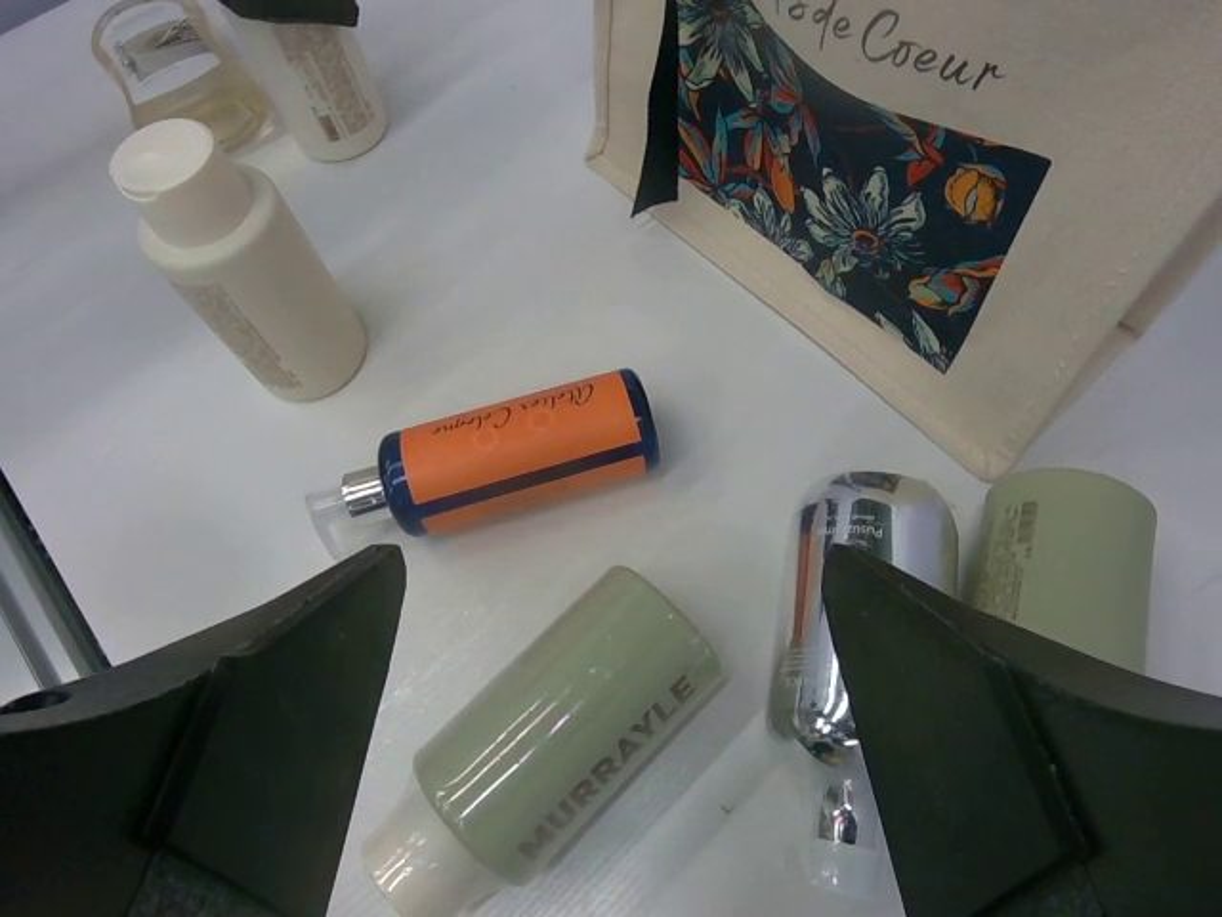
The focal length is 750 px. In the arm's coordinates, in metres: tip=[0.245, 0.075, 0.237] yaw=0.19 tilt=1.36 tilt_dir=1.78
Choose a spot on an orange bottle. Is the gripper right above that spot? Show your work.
Orange bottle: pixel (506, 447)
Where the gripper would land: (639, 713)
Gap right in the picture: about -0.062 m
Gap up in the picture: about 0.126 m
Picture right, in the arm's axes = (cos(yaw), sin(yaw)) = (cos(0.19), sin(0.19)) = (0.982, 0.189)
Picture up, in the arm's axes = (-sin(yaw), cos(yaw)) = (-0.189, 0.982)
Move = gap right * picture right + gap up * picture up = -0.062 * (0.982, 0.189) + 0.126 * (-0.189, 0.982) = (-0.085, 0.112) m
Target = tip + move = (0.245, 0.075) + (-0.085, 0.112) = (0.160, 0.187) m
Length of the move = sqrt((-0.085)^2 + 0.112^2) = 0.141 m
Lined up (within 0.02 m)? 0.141 >= 0.02, so no
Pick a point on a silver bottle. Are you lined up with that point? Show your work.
Silver bottle: pixel (919, 535)
Where the gripper would land: (639, 713)
Gap right in the picture: about 0.118 m
Gap up in the picture: about 0.068 m
Picture right, in the arm's axes = (cos(yaw), sin(yaw)) = (cos(0.19), sin(0.19)) = (0.982, 0.189)
Picture up, in the arm's axes = (-sin(yaw), cos(yaw)) = (-0.189, 0.982)
Move = gap right * picture right + gap up * picture up = 0.118 * (0.982, 0.189) + 0.068 * (-0.189, 0.982) = (0.103, 0.089) m
Target = tip + move = (0.245, 0.075) + (0.103, 0.089) = (0.348, 0.164) m
Length of the move = sqrt(0.103^2 + 0.089^2) = 0.136 m
Lined up (within 0.02 m)? 0.136 >= 0.02, so no
